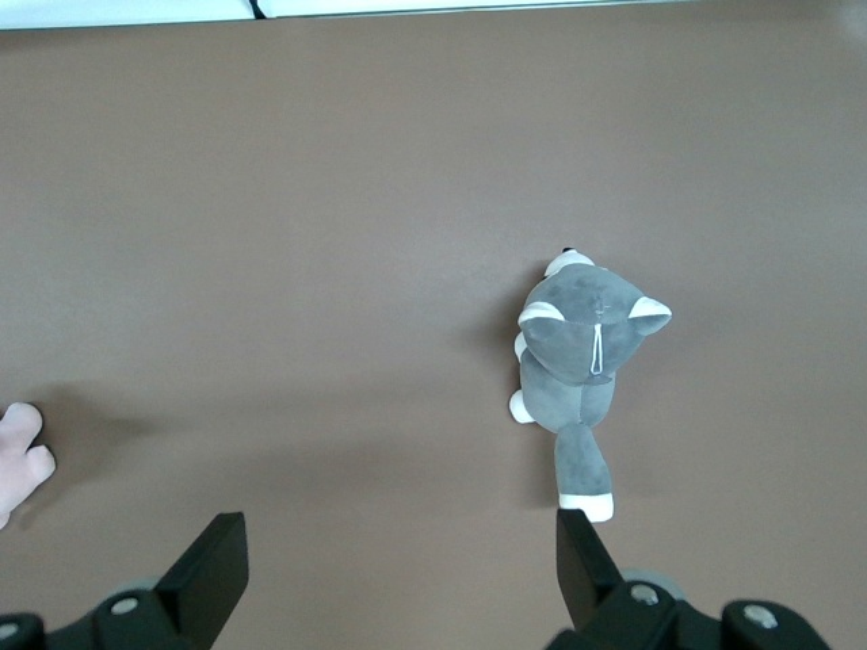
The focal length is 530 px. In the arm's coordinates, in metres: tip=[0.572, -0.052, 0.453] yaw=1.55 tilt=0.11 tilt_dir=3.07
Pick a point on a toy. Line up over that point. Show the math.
Toy: pixel (585, 318)
Where the gripper would land: (422, 374)
Error right in the image: about 0.149 m
Error up in the image: about 0.063 m
Image right, in the arm's axes = (cos(yaw), sin(yaw)) = (cos(1.55), sin(1.55)) = (0.021, 1.000)
Image up, in the arm's axes = (-sin(yaw), cos(yaw)) = (-1.000, 0.021)
Move = error right * image right + error up * image up = 0.149 * (0.021, 1.000) + 0.063 * (-1.000, 0.021) = (-0.060, 0.150) m
New position = tip + move = (0.572, -0.052) + (-0.060, 0.150) = (0.512, 0.098) m
Length of the move = sqrt((-0.060)^2 + 0.150^2) = 0.162 m
Lined up to begin with (within 0.02 m)? 0.162 >= 0.02, so no
